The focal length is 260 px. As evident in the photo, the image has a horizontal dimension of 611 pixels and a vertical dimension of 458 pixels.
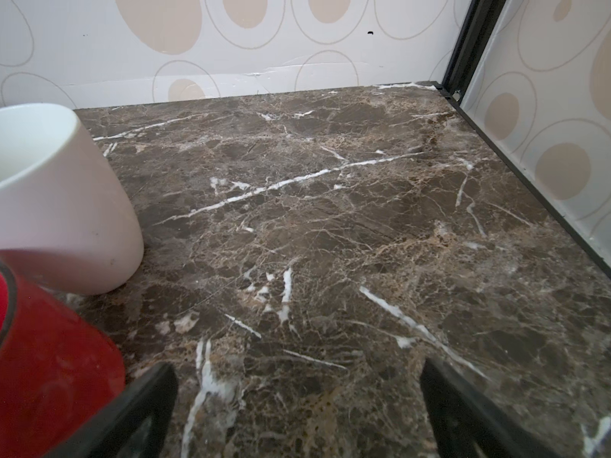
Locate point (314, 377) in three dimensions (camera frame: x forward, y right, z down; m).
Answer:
(0.153, 0.005, 0.082)

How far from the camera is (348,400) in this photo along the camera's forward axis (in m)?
0.15

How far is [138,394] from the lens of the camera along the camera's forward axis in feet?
0.24

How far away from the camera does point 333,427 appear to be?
0.14m

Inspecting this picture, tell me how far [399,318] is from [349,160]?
0.16 metres

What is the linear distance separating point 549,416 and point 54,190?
0.908ft

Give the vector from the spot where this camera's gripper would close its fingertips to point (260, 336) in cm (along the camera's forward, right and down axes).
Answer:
(7.2, -2.7, 1.6)

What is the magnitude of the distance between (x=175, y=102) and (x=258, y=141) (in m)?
0.16

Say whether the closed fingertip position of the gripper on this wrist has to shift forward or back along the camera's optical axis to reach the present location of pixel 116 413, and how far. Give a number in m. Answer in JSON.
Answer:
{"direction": "back", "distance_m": 0.029}

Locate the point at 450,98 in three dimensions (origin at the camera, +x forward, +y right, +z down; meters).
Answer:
(0.395, 0.220, -0.185)

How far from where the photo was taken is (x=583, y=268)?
19.5 cm

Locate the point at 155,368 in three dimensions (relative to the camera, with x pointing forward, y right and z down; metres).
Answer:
(0.084, -0.050, 0.043)

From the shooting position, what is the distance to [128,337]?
16.8cm

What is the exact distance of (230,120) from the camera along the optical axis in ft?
1.08

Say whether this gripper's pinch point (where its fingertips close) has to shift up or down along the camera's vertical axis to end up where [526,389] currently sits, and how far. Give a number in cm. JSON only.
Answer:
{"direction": "down", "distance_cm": 3.5}

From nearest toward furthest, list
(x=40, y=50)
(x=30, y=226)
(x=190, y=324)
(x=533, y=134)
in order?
1. (x=30, y=226)
2. (x=190, y=324)
3. (x=533, y=134)
4. (x=40, y=50)

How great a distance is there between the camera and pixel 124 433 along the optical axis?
0.07 metres

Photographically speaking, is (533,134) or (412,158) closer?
(412,158)

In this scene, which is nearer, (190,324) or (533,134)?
(190,324)

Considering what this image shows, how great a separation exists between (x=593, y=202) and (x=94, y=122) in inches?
23.08

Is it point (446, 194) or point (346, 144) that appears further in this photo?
point (346, 144)

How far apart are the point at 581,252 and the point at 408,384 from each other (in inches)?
6.92

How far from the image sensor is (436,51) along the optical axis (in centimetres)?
39.8

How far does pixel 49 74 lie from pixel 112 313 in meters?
0.40

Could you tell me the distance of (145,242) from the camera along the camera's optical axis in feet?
0.70

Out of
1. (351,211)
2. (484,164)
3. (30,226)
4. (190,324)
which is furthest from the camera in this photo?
(484,164)

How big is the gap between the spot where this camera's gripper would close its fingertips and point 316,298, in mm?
88
